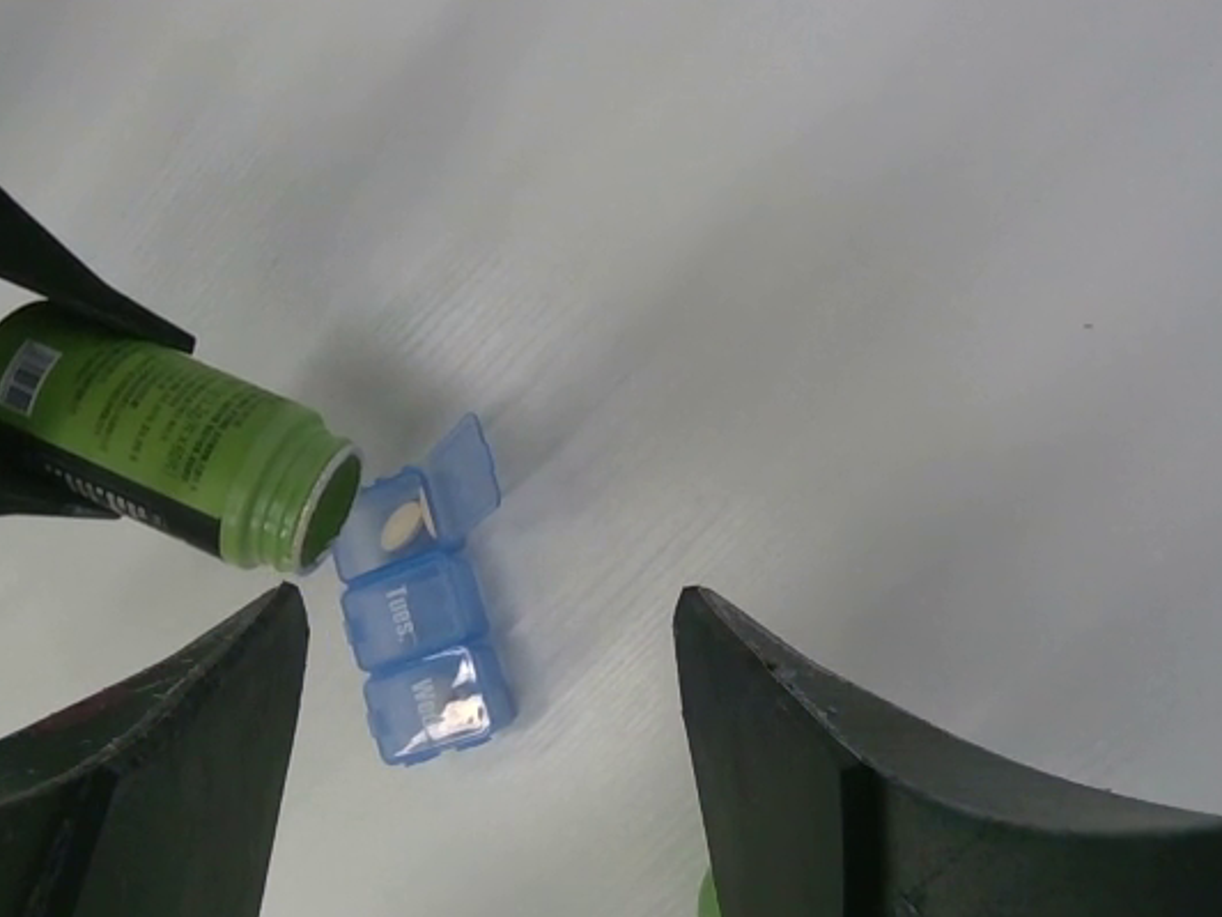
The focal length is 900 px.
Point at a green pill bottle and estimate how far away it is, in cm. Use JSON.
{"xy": [164, 440], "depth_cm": 23.4}
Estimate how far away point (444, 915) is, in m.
0.282
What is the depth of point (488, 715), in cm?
26.4
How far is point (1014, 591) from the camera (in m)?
0.231
